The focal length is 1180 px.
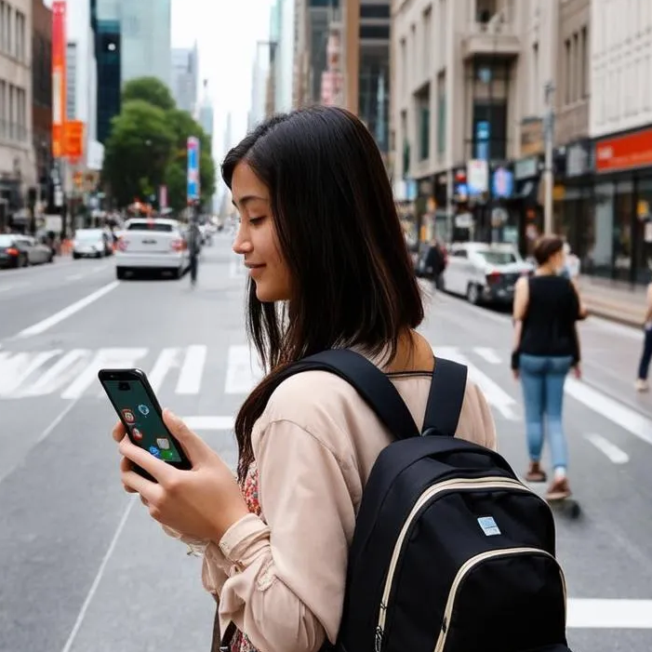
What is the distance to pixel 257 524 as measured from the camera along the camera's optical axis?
1.93 meters

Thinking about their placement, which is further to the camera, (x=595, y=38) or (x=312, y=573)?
(x=595, y=38)

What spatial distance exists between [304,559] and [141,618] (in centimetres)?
440

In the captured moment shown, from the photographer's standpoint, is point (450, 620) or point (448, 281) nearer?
point (450, 620)

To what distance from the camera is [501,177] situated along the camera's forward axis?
54090 mm

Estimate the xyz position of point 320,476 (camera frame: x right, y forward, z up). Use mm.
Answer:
(-9, 1837, -236)

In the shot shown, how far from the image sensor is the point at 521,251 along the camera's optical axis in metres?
54.9

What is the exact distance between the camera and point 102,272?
48.2m

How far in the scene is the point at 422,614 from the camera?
1.71 m

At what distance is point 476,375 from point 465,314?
1218 centimetres

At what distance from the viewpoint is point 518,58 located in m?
59.6

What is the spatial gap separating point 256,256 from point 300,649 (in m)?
0.69

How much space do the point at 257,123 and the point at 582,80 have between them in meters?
44.7

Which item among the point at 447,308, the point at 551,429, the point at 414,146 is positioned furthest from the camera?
the point at 414,146

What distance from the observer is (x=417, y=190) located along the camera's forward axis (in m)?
77.8

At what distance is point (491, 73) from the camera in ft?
200

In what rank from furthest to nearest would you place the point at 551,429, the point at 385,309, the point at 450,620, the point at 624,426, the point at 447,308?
the point at 447,308 → the point at 624,426 → the point at 551,429 → the point at 385,309 → the point at 450,620

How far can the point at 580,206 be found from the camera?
44620 millimetres

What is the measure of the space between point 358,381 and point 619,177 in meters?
39.1

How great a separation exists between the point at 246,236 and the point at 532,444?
717 centimetres

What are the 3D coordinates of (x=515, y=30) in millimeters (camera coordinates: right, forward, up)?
(9416, 58713, 14668)

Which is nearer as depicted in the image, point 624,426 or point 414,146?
point 624,426

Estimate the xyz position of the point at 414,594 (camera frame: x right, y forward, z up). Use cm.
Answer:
(13, 172, -39)
